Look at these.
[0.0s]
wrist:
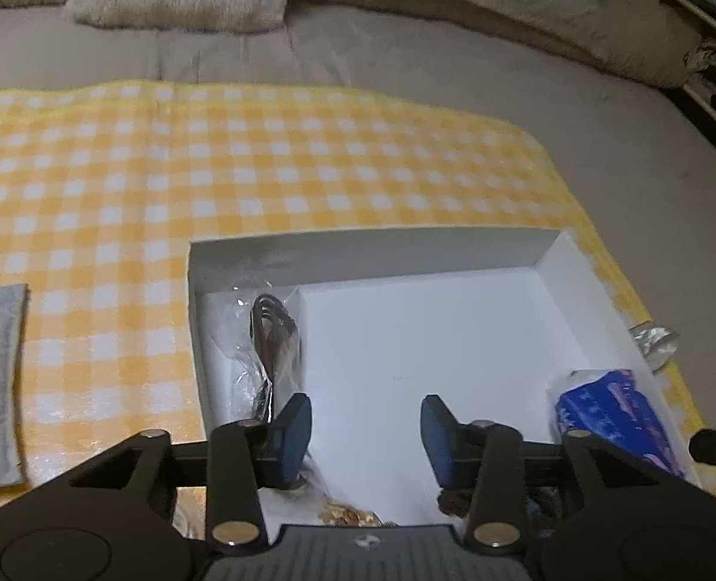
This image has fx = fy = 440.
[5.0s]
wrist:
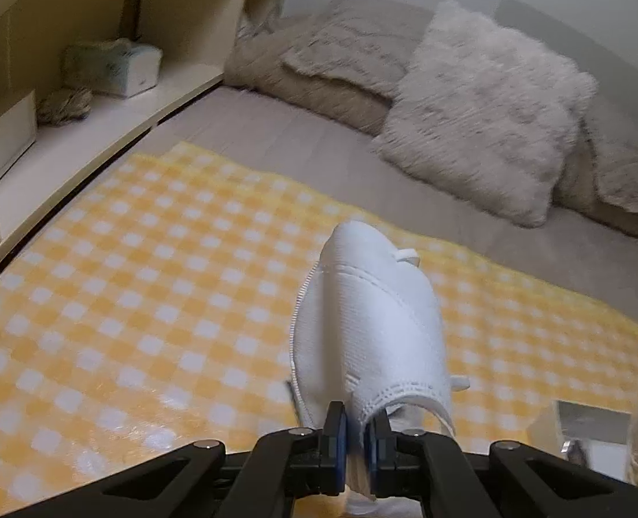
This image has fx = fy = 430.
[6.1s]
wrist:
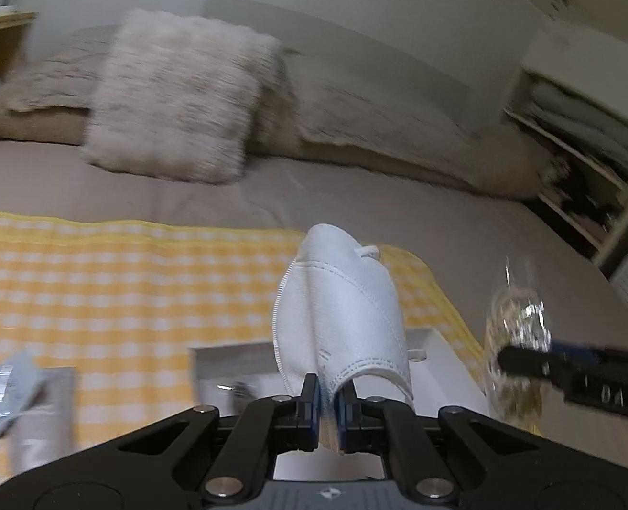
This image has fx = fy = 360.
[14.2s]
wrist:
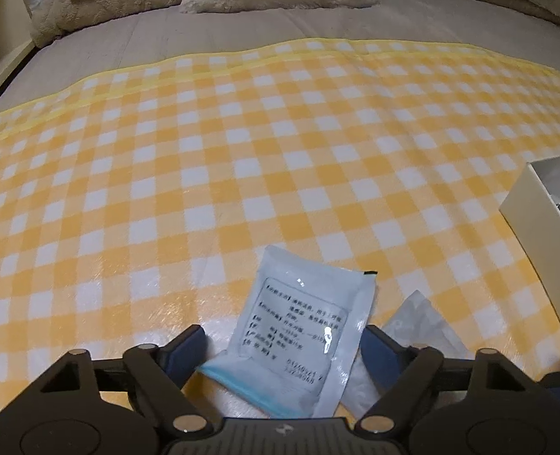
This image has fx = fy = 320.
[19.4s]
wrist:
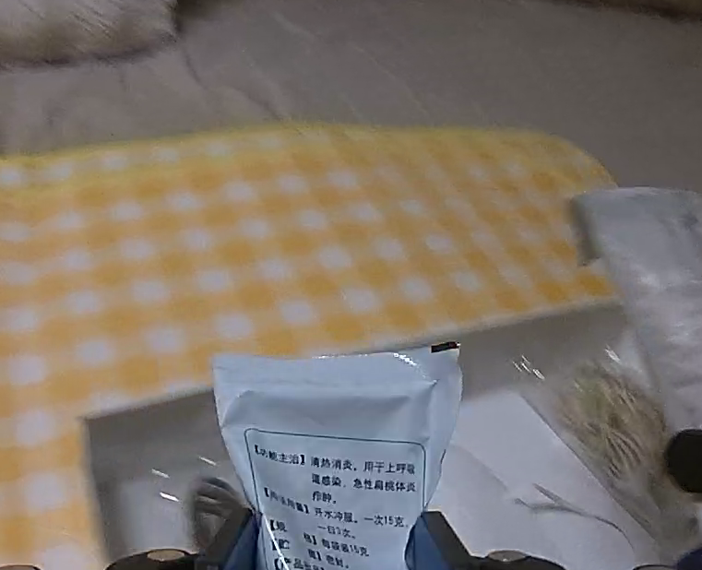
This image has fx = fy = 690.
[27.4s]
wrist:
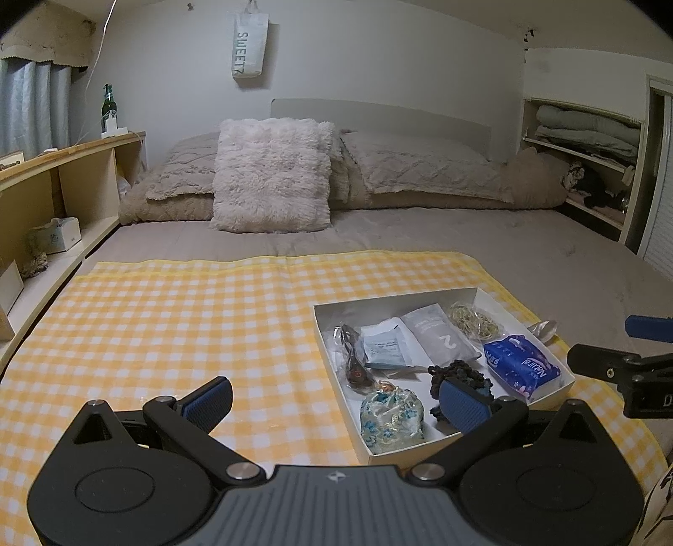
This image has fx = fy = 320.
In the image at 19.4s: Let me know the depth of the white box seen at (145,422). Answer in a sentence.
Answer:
It's 0.274 metres away.
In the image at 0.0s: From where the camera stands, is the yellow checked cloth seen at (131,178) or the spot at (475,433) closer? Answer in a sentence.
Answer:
I'd say the spot at (475,433).
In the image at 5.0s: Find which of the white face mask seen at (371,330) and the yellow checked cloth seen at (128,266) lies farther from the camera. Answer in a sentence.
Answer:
I think the yellow checked cloth.
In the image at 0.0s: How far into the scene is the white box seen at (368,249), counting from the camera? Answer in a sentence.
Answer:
That's 0.313 metres.
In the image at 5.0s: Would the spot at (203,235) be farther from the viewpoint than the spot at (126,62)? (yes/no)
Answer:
no
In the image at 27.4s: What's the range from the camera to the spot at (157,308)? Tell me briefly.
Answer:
Roughly 0.515 metres.
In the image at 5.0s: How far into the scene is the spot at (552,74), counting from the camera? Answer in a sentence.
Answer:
Its depth is about 0.680 metres.
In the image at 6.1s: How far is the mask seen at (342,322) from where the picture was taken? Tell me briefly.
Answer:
Approximately 0.126 metres.
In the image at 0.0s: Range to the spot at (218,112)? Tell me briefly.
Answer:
Looks like 0.416 metres.
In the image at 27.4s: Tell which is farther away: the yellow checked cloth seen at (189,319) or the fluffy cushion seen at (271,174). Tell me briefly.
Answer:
The fluffy cushion.
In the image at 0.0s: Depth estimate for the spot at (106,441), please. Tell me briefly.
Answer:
About 0.213 metres from the camera.
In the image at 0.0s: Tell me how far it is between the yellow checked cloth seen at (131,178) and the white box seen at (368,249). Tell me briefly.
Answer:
Straight line: 0.214 metres.
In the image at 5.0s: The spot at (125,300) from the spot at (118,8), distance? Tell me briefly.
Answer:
Best guess: 0.739 metres.
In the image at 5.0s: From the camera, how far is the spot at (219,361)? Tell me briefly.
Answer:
Roughly 0.353 metres.
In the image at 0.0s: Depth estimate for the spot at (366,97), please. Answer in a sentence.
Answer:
Its depth is about 0.498 metres.
